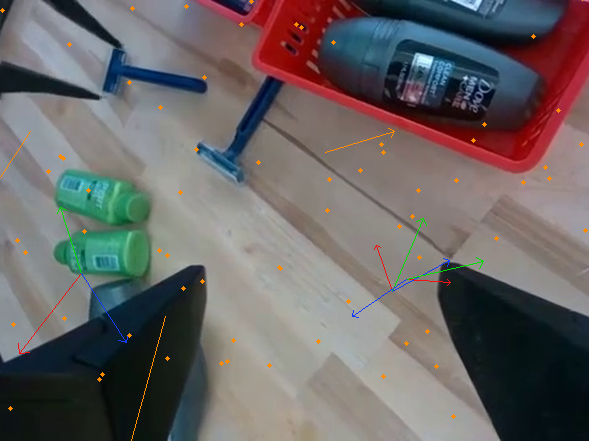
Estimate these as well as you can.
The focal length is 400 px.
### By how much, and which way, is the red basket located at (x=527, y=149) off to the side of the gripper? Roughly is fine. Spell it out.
Eight centimetres right

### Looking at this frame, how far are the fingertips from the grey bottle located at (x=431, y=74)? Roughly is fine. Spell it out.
Thirteen centimetres

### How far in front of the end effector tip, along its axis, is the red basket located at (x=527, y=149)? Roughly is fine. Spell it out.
Seven centimetres

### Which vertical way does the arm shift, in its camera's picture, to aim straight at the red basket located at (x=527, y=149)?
Up

